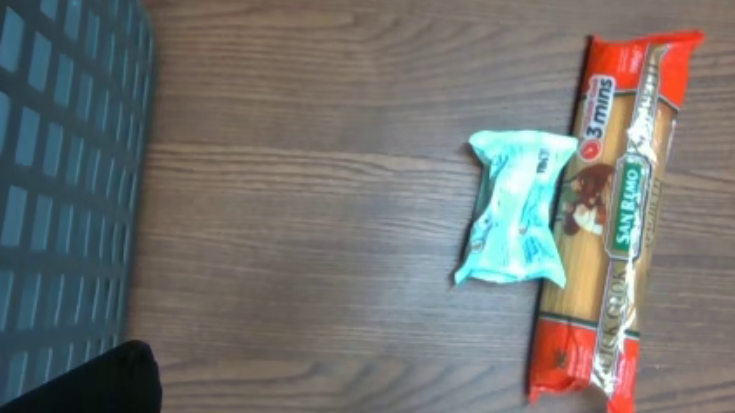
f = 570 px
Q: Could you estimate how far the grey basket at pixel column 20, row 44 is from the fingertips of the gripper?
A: 267 mm
